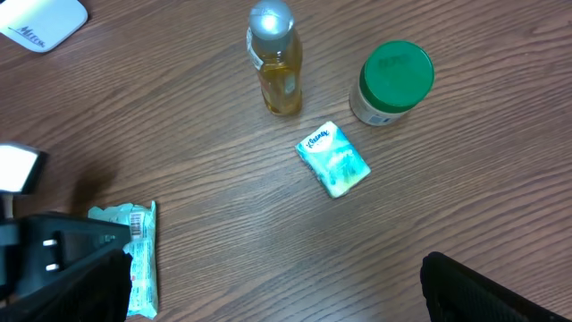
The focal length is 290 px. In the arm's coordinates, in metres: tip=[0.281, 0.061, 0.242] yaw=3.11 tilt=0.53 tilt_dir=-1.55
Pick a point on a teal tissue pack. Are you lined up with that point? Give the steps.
Teal tissue pack: at (328, 153)
Where the gripper would land: (290, 211)
Offset right in the picture: about 0.041 m
Offset up in the picture: about 0.066 m
Picture right, in the arm's axes = (cos(yaw), sin(yaw)) = (cos(3.11), sin(3.11)) = (-1.000, 0.032)
Picture up, in the arm's axes = (-sin(yaw), cos(yaw)) = (-0.032, -1.000)
Move = offset right * picture right + offset up * picture up = 0.041 * (-1.000, 0.032) + 0.066 * (-0.032, -1.000) = (-0.043, -0.065) m
Goal = tip + move = (0.281, 0.061) + (-0.043, -0.065) = (0.238, -0.004) m
Distance to move = sqrt((-0.043)^2 + (-0.065)^2) = 0.078 m
Lined up (within 0.02 m)? 0.078 >= 0.02, so no
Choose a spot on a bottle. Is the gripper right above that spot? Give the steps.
Bottle: at (273, 39)
Where the gripper would land: (290, 211)
Offset right in the picture: about -0.012 m
Offset up in the picture: about 0.130 m
Picture right, in the arm's axes = (cos(yaw), sin(yaw)) = (cos(3.11), sin(3.11)) = (-1.000, 0.032)
Picture up, in the arm's axes = (-sin(yaw), cos(yaw)) = (-0.032, -1.000)
Move = offset right * picture right + offset up * picture up = -0.012 * (-1.000, 0.032) + 0.130 * (-0.032, -1.000) = (0.008, -0.130) m
Goal = tip + move = (0.281, 0.061) + (0.008, -0.130) = (0.289, -0.069) m
Distance to move = sqrt(0.008^2 + (-0.130)^2) = 0.130 m
Lined up (within 0.02 m)? 0.130 >= 0.02, so no
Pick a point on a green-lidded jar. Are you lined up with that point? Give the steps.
Green-lidded jar: at (394, 84)
Where the gripper would land: (290, 211)
Offset right in the picture: about 0.096 m
Offset up in the picture: about 0.124 m
Picture right, in the arm's axes = (cos(yaw), sin(yaw)) = (cos(3.11), sin(3.11)) = (-1.000, 0.032)
Picture up, in the arm's axes = (-sin(yaw), cos(yaw)) = (-0.032, -1.000)
Move = offset right * picture right + offset up * picture up = 0.096 * (-1.000, 0.032) + 0.124 * (-0.032, -1.000) = (-0.100, -0.121) m
Goal = tip + move = (0.281, 0.061) + (-0.100, -0.121) = (0.181, -0.060) m
Distance to move = sqrt((-0.100)^2 + (-0.121)^2) = 0.157 m
Lined up (within 0.02 m)? 0.157 >= 0.02, so no
